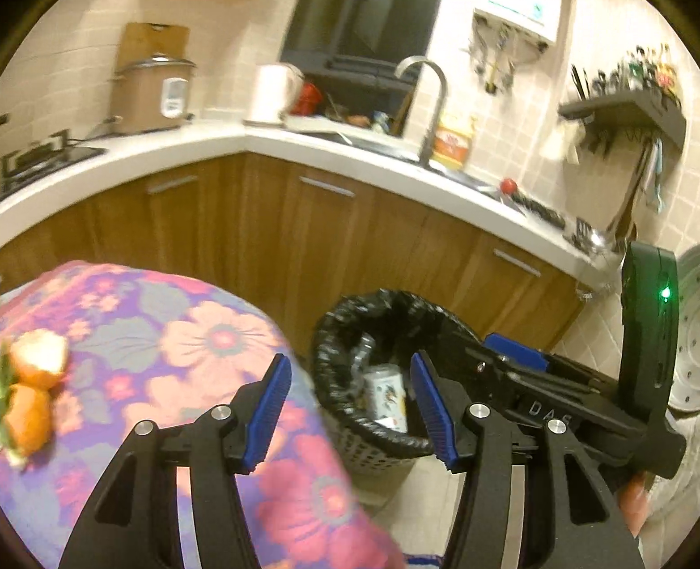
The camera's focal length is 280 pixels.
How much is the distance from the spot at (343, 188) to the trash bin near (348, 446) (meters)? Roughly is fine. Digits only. 0.55
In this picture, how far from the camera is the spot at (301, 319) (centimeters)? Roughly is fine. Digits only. 91
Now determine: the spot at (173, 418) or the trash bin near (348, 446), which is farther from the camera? trash bin near (348, 446)
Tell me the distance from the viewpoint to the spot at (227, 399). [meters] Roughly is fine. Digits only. 0.19
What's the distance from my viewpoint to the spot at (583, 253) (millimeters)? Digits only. 552
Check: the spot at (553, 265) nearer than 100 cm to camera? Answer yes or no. yes
